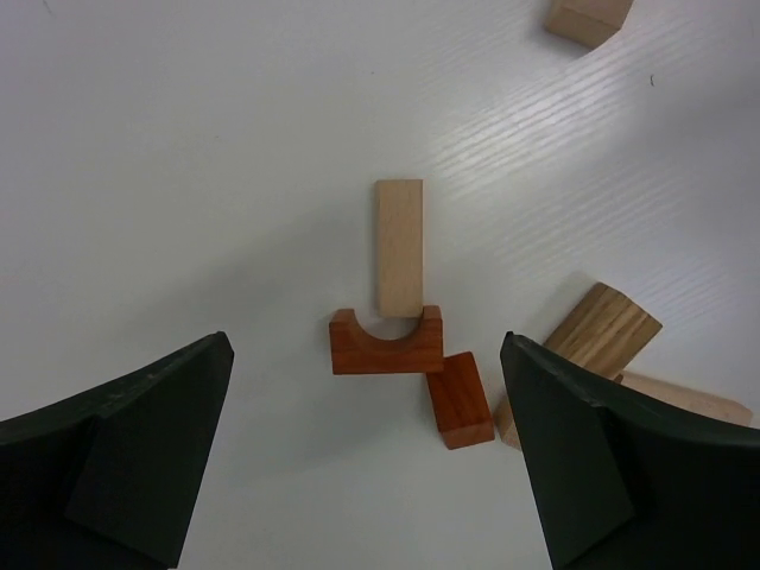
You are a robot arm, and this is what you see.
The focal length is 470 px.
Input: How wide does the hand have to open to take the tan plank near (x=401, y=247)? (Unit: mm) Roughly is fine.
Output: around 26 millimetres
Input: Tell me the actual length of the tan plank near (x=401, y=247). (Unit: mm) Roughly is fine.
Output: around 75 millimetres
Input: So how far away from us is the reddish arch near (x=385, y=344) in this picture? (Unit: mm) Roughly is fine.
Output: around 263 millimetres
